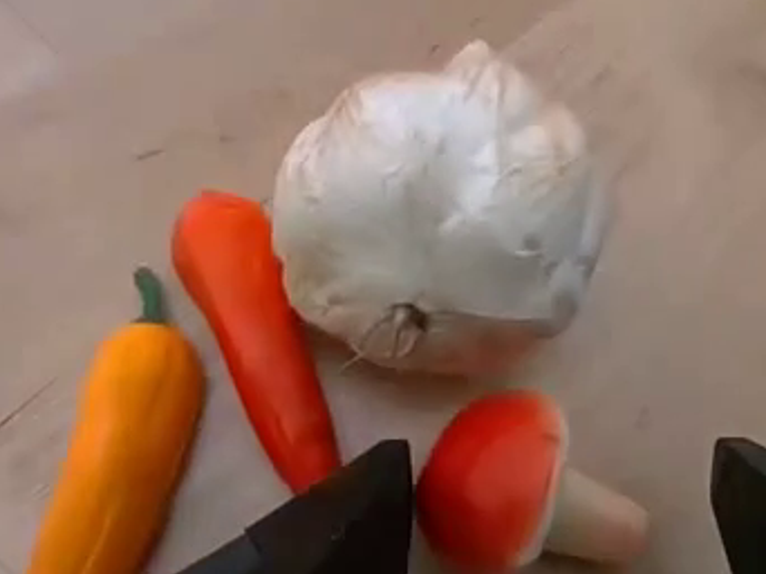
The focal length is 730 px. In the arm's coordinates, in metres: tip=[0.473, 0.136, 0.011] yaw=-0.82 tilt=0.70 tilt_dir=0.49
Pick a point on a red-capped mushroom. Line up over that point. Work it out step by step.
Red-capped mushroom: pixel (522, 485)
Where the gripper would land: (561, 484)
Gap right in the picture ≈ -0.008 m
Gap up in the picture ≈ -0.002 m
Picture right, in the arm's axes = (cos(yaw), sin(yaw)) = (cos(-0.82), sin(-0.82)) = (0.682, -0.731)
Picture up, in the arm's axes = (-sin(yaw), cos(yaw)) = (0.731, 0.682)
Move = gap right × picture right + gap up × picture up = -0.008 × (0.682, -0.731) + (-0.002) × (0.731, 0.682) = (-0.007, 0.004) m
Goal = tip + move = (0.473, 0.136) + (-0.007, 0.004) = (0.466, 0.140) m
Distance to move = √((-0.007)² + 0.004²) = 0.008 m
Lined up already (within 0.02 m)? 0.008 < 0.02, so yes
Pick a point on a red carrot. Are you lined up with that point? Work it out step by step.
Red carrot: pixel (254, 337)
Where the gripper would land: (561, 484)
Gap right in the picture ≈ -0.046 m
Gap up in the picture ≈ 0.020 m
Picture right, in the arm's axes = (cos(yaw), sin(yaw)) = (cos(-0.82), sin(-0.82)) = (0.682, -0.731)
Picture up, in the arm's axes = (-sin(yaw), cos(yaw)) = (0.731, 0.682)
Move = gap right × picture right + gap up × picture up = -0.046 × (0.682, -0.731) + 0.020 × (0.731, 0.682) = (-0.017, 0.047) m
Goal = tip + move = (0.473, 0.136) + (-0.017, 0.047) = (0.456, 0.183) m
Distance to move = √((-0.017)² + 0.047²) = 0.050 m
Lined up (within 0.02 m)? 0.050 ≥ 0.02, so no
